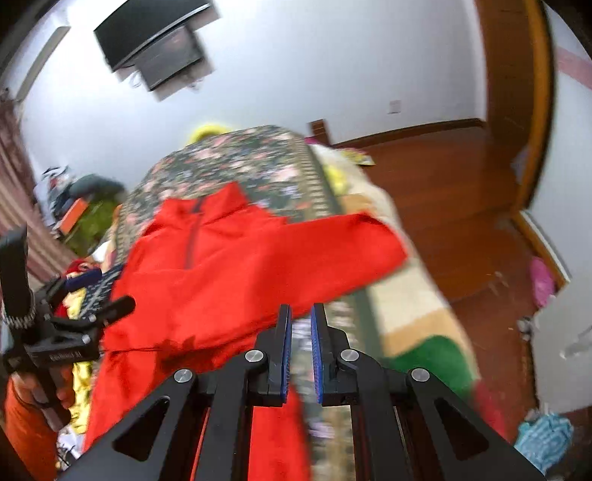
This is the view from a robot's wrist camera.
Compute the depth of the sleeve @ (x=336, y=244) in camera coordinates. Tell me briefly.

About 30.4 centimetres from the camera.

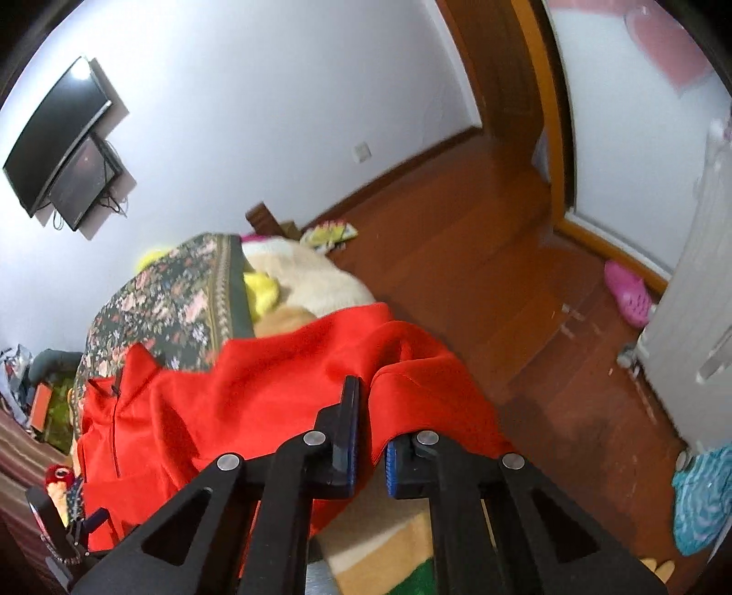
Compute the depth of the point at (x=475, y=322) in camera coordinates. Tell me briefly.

About 80.4 centimetres from the camera.

